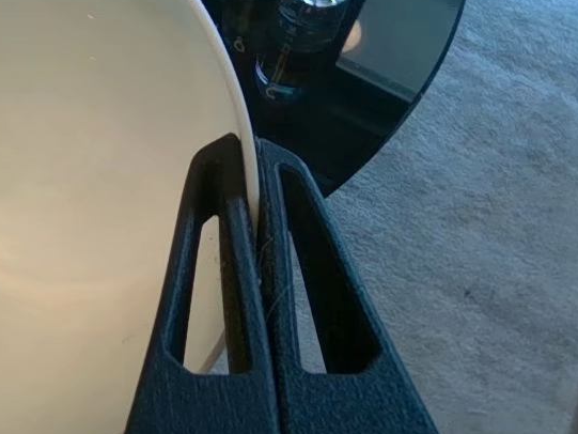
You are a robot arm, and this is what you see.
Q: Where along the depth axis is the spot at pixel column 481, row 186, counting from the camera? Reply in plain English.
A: Its depth is about 1099 mm.
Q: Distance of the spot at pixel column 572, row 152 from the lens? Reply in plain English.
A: Roughly 1165 mm.
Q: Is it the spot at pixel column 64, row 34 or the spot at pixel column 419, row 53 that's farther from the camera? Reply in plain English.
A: Looks like the spot at pixel column 419, row 53.
